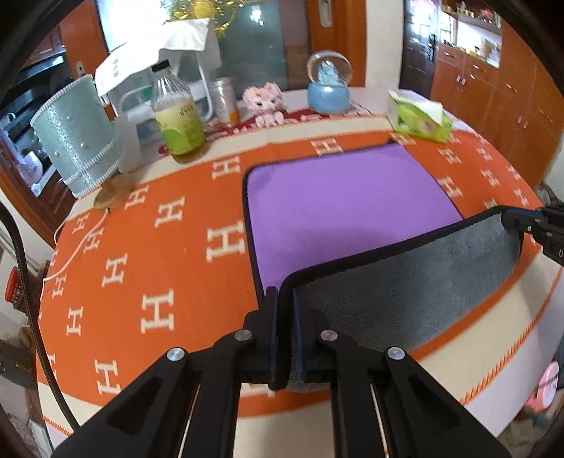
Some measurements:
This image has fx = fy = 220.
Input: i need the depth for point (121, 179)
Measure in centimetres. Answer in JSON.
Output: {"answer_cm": 34.1}
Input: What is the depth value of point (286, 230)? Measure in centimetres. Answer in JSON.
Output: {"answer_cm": 24.2}
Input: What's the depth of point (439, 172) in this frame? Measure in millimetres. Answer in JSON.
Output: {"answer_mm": 292}
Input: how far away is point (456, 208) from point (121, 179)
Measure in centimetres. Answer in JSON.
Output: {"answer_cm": 59.2}
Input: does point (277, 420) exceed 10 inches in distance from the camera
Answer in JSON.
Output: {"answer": false}
